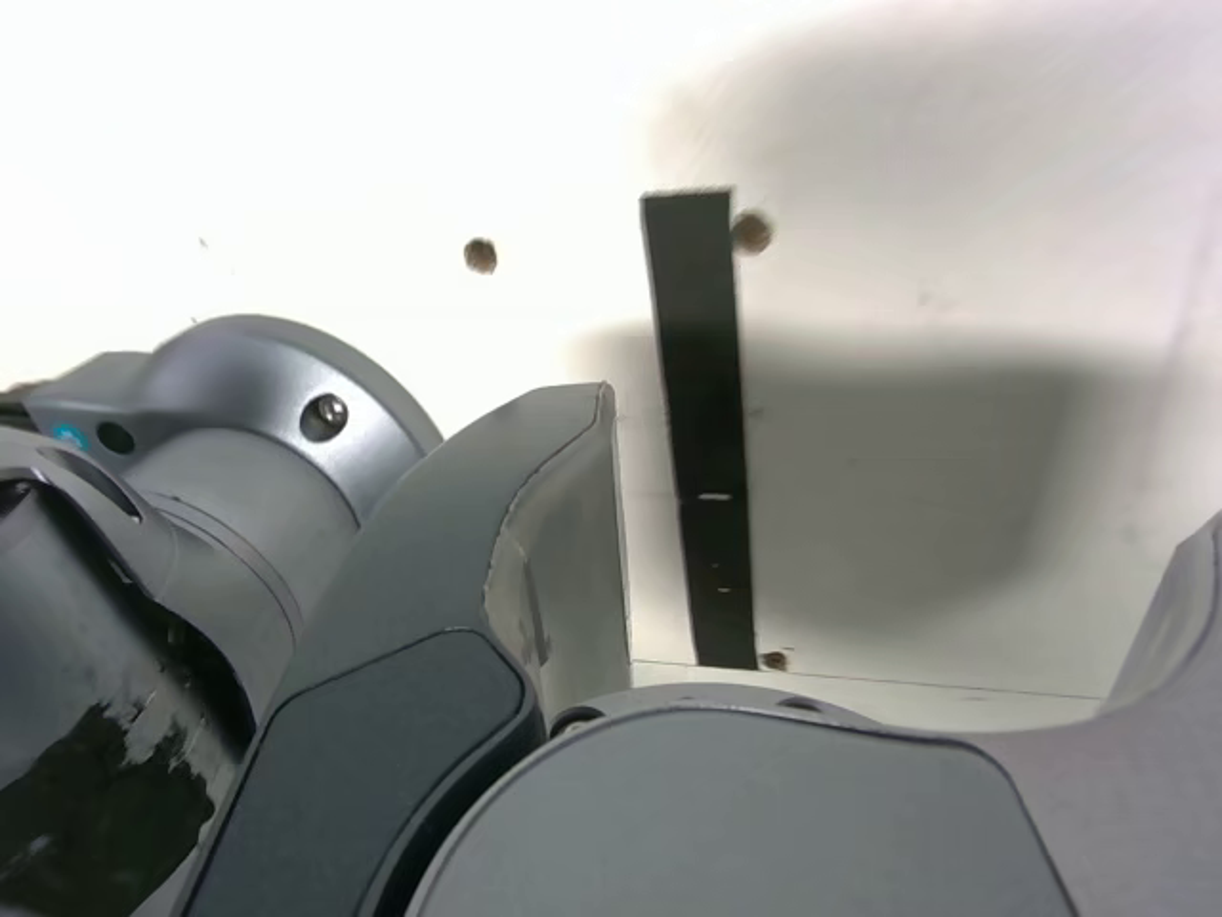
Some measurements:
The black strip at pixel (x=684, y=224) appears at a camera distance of 16.5 cm.
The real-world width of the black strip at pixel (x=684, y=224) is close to 1.9 cm.
